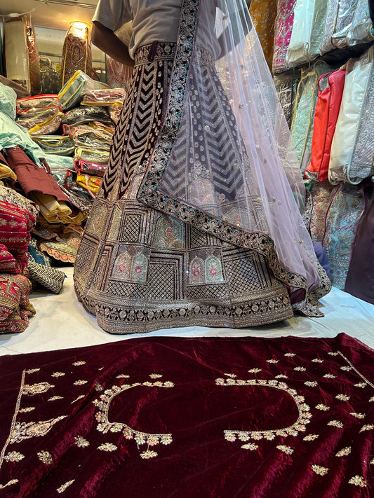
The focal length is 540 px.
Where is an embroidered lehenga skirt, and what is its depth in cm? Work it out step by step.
Position in the image: (158, 245)
Edge pixels: (137, 52), (192, 325)
Apparent span = √((192 − 137)² + (325 − 52)²) = 278 px
True span ≈ 104.0 cm
Distance = focal length × true span / apparent span = 540 × 104.0 / 278 = 202.0 cm
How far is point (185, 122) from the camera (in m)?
1.992
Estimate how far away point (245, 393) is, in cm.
151.3
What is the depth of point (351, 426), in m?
1.369
